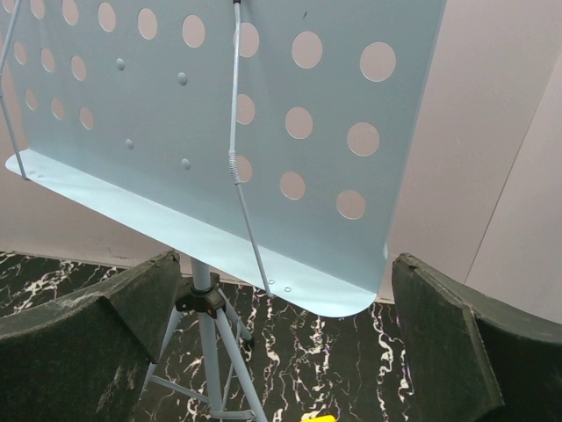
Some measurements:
> Does point (511, 360) or point (225, 147) sit farther from the camera?
As for point (511, 360) and point (225, 147), the farther away is point (225, 147).
> Which is the far one, point (226, 376) or point (209, 196)?
Out of point (226, 376) and point (209, 196), the one further from the camera is point (226, 376).
> What depth would a depth sensor at the camera report for point (96, 380) in mm? No need to be exact.
Measured from the camera, point (96, 380) is 91 mm away.
> Please estimate how far point (225, 147) lies from point (511, 360). Give it in mm. No need to be exact.
Going straight from point (225, 147) to point (511, 360) covers 236 mm.
> Estimate, in the real 3D scene, the distance from point (56, 35) to point (226, 376). Give it in mm. No need to be exact.
Going straight from point (56, 35) to point (226, 376) covers 571 mm.
> How far would I have to move to get from point (150, 95) to point (96, 380) in a straight line in mm? No need to be exact.
The real-world distance between point (150, 95) and point (96, 380) is approximately 247 mm.
> Estimate the distance from the camera to point (150, 95). Give it in mm. No need to be exact.
Point (150, 95) appears at a camera distance of 295 mm.
> Find the depth of point (56, 35). Give it in mm. No need to be exact.
Point (56, 35) is at a depth of 330 mm.
